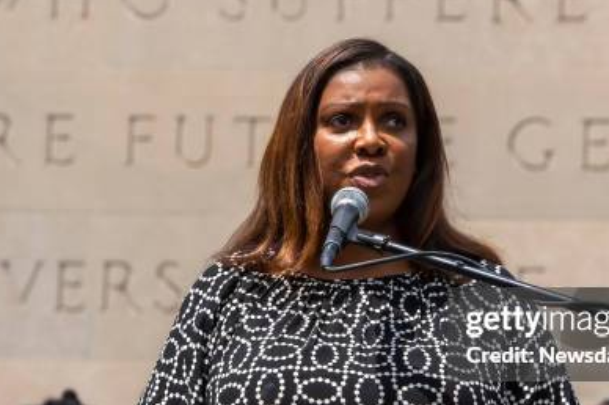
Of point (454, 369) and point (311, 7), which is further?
point (311, 7)

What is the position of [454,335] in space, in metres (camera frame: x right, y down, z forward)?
(0.30, 0.27, 7.40)

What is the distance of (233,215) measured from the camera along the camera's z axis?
20897mm

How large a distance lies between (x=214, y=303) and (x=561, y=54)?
13304mm

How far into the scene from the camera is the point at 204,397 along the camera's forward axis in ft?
24.2

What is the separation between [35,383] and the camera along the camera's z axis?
2062 cm

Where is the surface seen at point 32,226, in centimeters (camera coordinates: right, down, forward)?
(-156, 14, 2087)

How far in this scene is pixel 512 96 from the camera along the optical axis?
20.7m

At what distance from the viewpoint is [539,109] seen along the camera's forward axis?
20.7 meters

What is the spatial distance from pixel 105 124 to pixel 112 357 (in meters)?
1.39

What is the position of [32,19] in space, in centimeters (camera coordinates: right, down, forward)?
(-158, -106, 2120)

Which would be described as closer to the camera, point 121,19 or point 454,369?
point 454,369

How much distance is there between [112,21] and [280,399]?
14.1 metres

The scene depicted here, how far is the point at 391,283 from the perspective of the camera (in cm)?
759

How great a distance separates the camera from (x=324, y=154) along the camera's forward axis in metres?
7.61

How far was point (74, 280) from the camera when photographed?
817 inches

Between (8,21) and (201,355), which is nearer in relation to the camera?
(201,355)

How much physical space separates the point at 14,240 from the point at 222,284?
13304 millimetres

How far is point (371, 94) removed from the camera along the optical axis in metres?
7.63

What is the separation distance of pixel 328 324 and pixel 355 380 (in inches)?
10.7

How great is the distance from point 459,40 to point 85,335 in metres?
2.71
